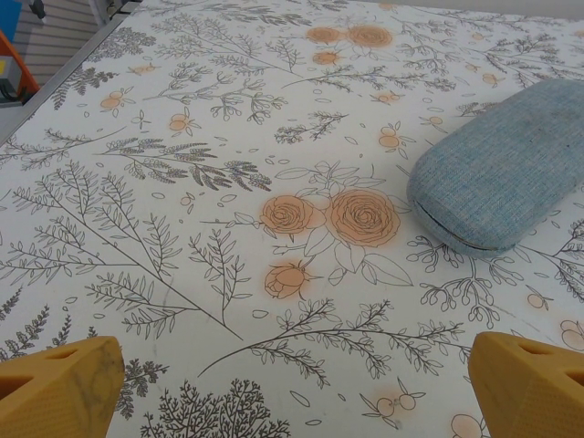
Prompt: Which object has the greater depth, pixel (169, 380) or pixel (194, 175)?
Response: pixel (194, 175)

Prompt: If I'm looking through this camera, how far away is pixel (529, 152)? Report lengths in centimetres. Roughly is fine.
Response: 17 cm

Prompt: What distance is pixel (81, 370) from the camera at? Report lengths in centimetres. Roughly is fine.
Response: 8 cm

